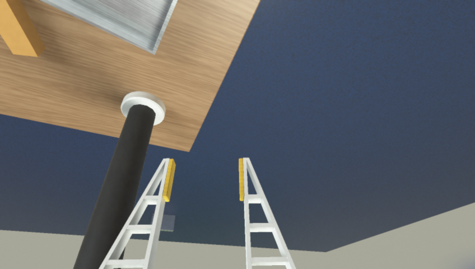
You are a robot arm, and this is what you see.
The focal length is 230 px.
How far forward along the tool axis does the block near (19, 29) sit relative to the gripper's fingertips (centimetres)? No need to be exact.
27 centimetres
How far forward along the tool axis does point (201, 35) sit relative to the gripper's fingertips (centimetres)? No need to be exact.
30 centimetres
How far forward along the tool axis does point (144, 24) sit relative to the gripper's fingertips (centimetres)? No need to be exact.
30 centimetres
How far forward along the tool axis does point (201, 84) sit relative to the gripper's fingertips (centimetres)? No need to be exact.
30 centimetres
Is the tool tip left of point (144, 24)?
no
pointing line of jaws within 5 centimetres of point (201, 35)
no
